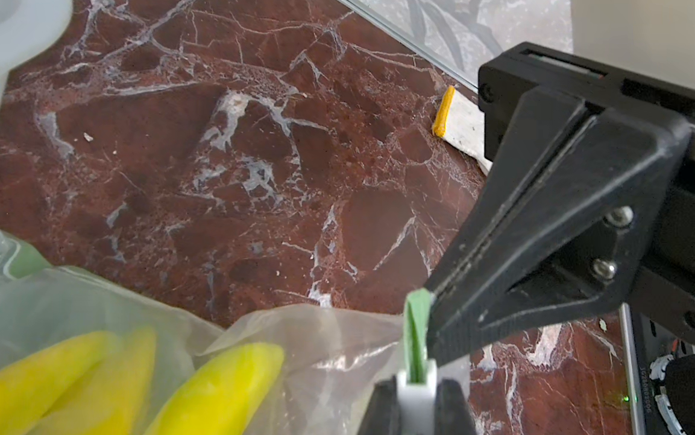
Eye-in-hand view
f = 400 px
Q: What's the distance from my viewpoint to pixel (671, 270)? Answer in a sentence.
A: Pixel (671, 270) appears at a camera distance of 4.6 inches.
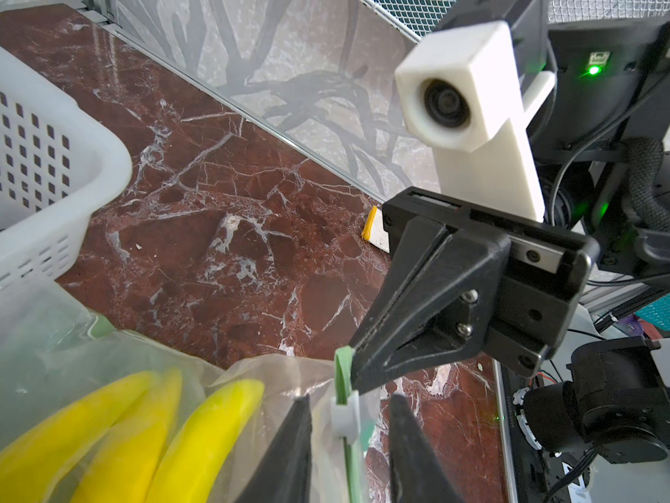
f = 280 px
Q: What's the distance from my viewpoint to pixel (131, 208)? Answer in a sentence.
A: Pixel (131, 208) appears at a camera distance of 11.0 inches.
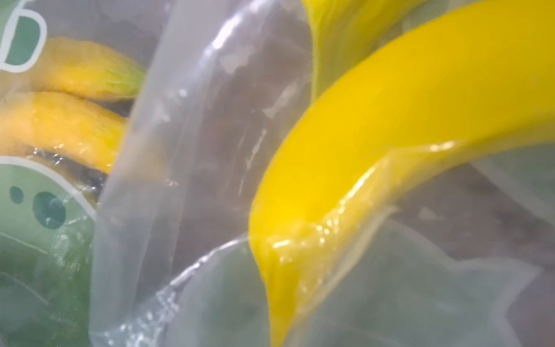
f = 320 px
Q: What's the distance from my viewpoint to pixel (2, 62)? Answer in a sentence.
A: Pixel (2, 62) appears at a camera distance of 6.1 inches.
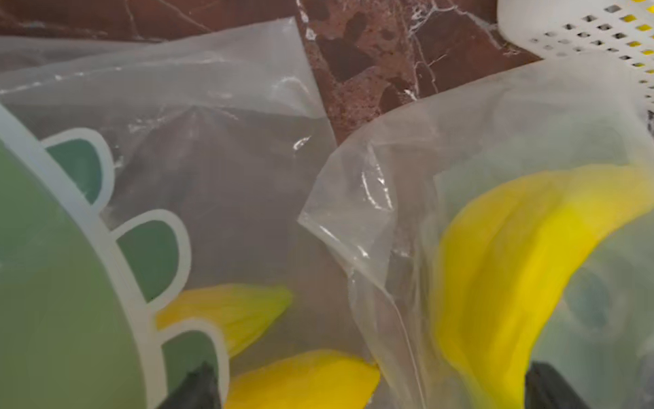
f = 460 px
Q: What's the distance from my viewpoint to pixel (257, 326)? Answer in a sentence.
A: Pixel (257, 326) appears at a camera distance of 6.9 inches.
